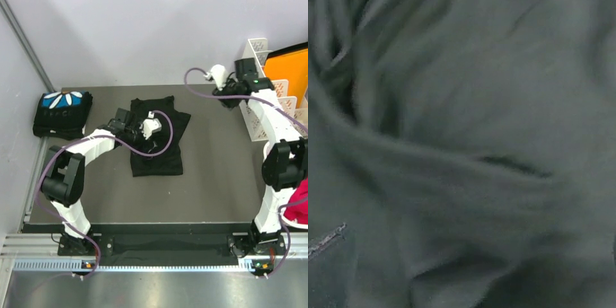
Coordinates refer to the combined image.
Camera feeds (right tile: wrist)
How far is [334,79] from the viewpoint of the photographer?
16.9 cm

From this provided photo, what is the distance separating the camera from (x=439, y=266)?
0.180 m

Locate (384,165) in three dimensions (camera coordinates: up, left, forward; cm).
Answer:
(-0.5, 3.0, 17.2)

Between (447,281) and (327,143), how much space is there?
0.075m

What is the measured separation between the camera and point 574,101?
7.16 inches

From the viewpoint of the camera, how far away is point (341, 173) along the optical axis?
0.187 meters

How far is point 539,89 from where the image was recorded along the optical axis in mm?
184

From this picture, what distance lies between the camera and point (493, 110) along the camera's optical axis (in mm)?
184

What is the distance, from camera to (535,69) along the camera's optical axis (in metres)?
0.185

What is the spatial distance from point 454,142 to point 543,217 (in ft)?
0.156

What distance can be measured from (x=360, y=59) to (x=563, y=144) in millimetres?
86

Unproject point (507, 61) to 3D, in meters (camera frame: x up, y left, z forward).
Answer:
(0.038, -0.019, 0.186)

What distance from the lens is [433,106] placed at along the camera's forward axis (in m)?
0.184

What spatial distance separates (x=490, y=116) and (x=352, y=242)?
0.245 feet

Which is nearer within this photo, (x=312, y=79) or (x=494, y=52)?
(x=312, y=79)

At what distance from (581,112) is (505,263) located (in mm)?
69

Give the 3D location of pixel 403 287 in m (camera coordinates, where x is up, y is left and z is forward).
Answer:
(-0.057, 0.025, 0.188)

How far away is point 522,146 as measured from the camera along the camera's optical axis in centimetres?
18.1

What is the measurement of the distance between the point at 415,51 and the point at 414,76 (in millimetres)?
10

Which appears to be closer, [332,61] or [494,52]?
[332,61]
